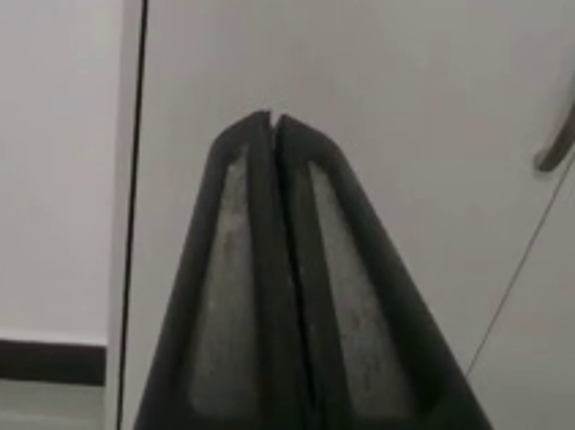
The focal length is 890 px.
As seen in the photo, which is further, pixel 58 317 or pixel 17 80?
pixel 58 317

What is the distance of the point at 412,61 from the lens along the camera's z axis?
0.423 metres

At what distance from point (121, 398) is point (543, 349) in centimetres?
27.3

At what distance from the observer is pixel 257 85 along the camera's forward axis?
16.60 inches

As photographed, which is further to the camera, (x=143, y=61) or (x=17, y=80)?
(x=17, y=80)

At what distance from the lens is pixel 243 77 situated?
417 millimetres

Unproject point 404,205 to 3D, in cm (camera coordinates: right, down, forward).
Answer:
(6.1, -0.6, 48.7)

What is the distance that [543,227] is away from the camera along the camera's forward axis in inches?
20.17

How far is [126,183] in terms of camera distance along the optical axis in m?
0.450

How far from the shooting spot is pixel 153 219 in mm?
472

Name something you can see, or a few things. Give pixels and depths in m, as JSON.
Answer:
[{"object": "cabinet", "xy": [530, 200], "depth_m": 0.497}]

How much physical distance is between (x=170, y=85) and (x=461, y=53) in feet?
0.445

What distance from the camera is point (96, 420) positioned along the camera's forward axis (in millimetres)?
961

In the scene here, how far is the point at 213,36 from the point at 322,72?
0.055 metres

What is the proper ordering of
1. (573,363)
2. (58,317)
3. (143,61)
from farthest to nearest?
(58,317) → (573,363) → (143,61)

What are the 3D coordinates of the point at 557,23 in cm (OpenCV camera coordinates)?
(12.1, -8.8, 41.7)

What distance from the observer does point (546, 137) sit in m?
0.466

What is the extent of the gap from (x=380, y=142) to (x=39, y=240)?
49.2 centimetres
